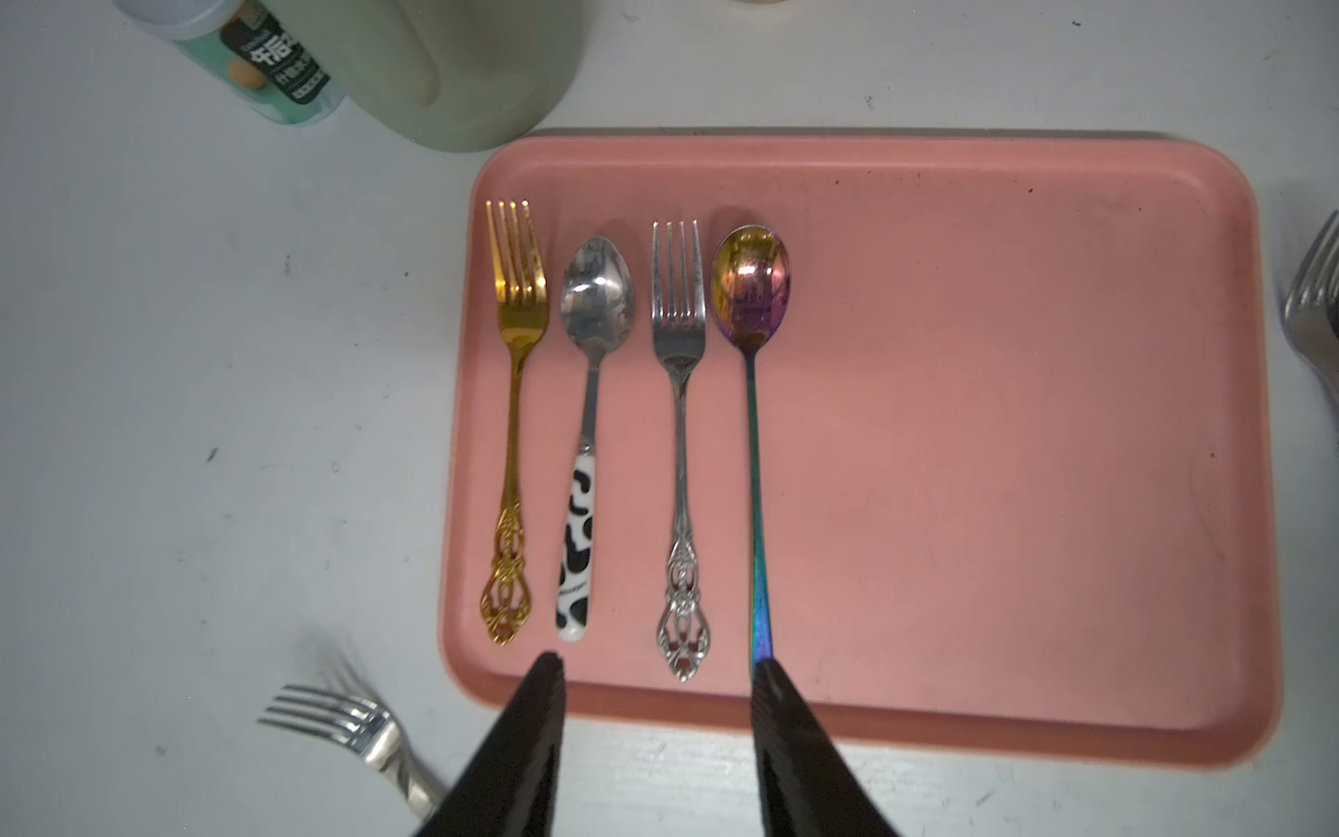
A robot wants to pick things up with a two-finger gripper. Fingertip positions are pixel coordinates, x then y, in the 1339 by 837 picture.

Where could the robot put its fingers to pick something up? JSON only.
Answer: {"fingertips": [[552, 504], [617, 507]]}

